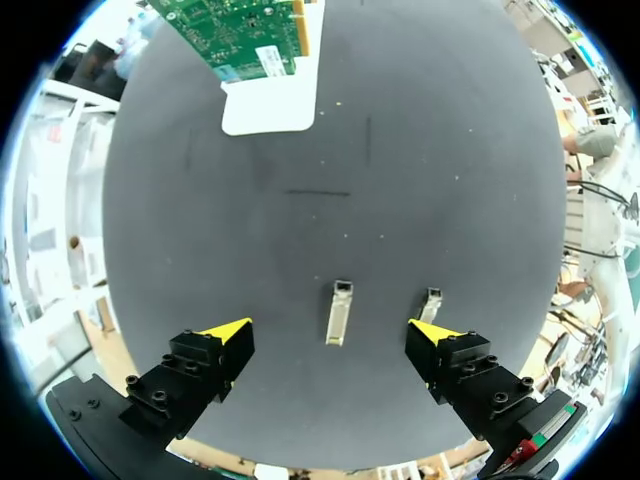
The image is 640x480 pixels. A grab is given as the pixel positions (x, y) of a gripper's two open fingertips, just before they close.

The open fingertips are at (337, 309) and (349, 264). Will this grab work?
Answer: No

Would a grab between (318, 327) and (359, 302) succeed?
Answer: No

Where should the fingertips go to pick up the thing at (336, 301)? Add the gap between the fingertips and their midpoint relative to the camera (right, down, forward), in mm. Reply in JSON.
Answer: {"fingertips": [[316, 312], [358, 317]], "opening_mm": 37, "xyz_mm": [8, 61, 176]}

